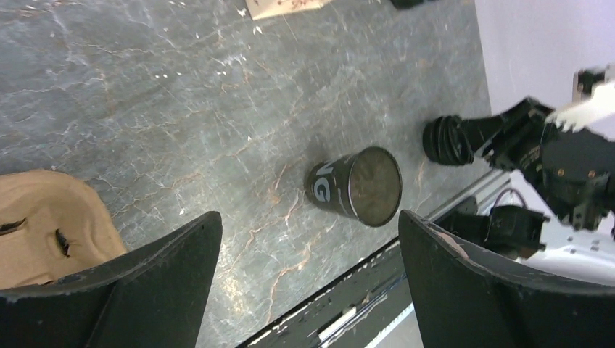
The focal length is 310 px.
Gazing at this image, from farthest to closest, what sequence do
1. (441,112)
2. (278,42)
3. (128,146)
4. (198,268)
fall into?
(441,112) > (278,42) > (128,146) > (198,268)

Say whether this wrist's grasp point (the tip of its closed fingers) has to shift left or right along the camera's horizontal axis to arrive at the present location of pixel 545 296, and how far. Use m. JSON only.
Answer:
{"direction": "right", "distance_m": 0.042}

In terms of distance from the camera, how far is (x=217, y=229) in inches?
5.49

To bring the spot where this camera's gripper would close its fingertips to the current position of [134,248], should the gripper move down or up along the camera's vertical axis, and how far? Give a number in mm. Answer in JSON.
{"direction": "down", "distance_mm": 48}

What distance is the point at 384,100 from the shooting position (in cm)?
49.6

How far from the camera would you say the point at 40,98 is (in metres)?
0.243

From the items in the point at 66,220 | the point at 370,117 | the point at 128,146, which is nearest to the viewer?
the point at 66,220

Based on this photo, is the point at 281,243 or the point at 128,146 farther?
the point at 281,243

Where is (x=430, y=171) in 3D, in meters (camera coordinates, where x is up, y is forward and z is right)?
(0.006, 0.575, 0.217)

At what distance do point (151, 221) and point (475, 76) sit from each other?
2.310ft

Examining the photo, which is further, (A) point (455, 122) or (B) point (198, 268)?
(A) point (455, 122)

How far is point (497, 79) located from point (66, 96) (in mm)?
830

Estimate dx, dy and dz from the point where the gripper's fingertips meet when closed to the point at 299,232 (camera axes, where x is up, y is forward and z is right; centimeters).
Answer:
(-5.3, 24.4, -1.4)

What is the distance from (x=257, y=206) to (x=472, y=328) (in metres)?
0.298

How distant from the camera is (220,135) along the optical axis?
33.3 centimetres

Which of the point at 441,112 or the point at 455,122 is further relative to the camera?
the point at 441,112

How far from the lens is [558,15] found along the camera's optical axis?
63.0cm

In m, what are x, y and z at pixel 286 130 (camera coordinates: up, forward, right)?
(0.054, 0.384, -0.031)

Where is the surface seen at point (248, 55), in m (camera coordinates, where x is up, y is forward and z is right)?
(0.135, 0.353, -0.072)

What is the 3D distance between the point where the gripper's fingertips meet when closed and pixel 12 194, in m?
0.169

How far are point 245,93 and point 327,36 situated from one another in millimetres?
156

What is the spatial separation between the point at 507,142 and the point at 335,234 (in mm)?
255

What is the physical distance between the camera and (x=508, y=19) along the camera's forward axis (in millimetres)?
695

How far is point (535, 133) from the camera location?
1.223 feet

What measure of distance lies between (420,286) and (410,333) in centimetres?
48.9

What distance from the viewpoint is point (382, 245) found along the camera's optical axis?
0.490m

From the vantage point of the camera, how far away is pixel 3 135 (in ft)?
0.757
